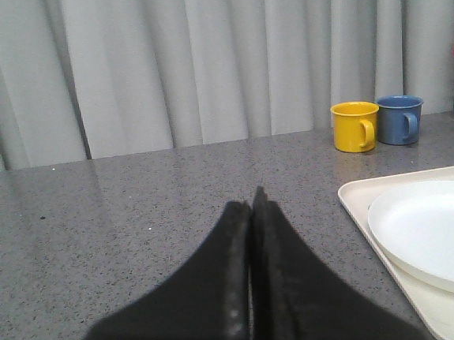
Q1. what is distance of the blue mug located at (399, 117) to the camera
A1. Somewhere near 0.642 m.

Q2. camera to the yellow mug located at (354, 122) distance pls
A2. 0.627 m from the camera.

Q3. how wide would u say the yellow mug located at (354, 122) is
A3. Somewhere near 0.069 m.

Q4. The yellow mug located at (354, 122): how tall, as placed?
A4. Its top is 0.069 m up.

